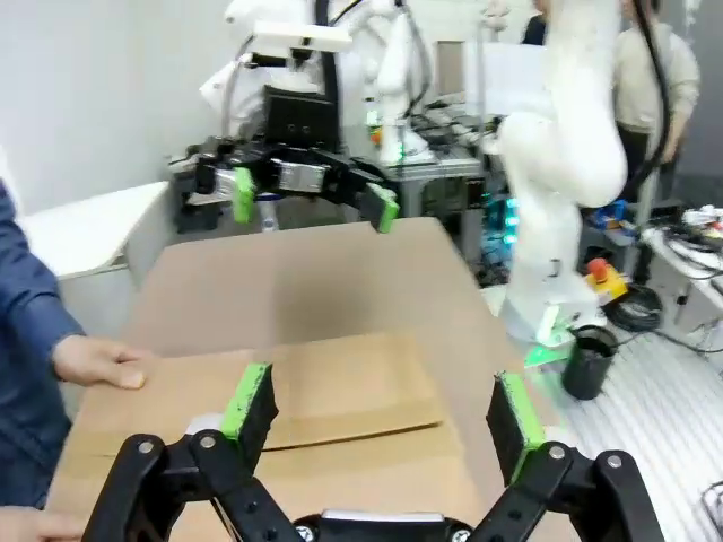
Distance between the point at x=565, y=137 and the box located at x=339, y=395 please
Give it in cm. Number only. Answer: 47
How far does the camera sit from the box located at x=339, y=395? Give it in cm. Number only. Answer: 34
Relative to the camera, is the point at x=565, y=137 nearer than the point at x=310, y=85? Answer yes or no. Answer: No
